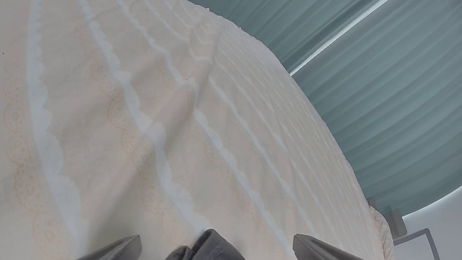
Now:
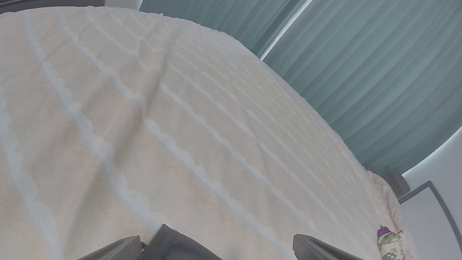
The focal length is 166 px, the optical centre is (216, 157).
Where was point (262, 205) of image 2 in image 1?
[289, 222]
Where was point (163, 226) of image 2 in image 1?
[212, 231]
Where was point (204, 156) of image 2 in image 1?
[246, 161]
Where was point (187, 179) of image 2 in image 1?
[230, 183]
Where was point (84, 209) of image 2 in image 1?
[122, 196]
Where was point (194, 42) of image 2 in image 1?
[236, 44]
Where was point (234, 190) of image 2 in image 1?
[268, 202]
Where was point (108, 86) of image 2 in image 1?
[159, 65]
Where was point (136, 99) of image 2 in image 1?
[191, 86]
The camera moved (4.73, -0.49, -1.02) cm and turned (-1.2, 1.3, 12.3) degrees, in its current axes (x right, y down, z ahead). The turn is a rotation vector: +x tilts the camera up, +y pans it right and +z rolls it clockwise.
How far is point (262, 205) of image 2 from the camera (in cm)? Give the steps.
Match in image 1: (289, 222)
Lens distortion: too large to triangulate
Depth by eye ≈ 22.0 cm
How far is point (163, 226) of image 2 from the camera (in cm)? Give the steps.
Match in image 1: (212, 231)
Lens distortion: too large to triangulate
Depth by eye ≈ 13.2 cm
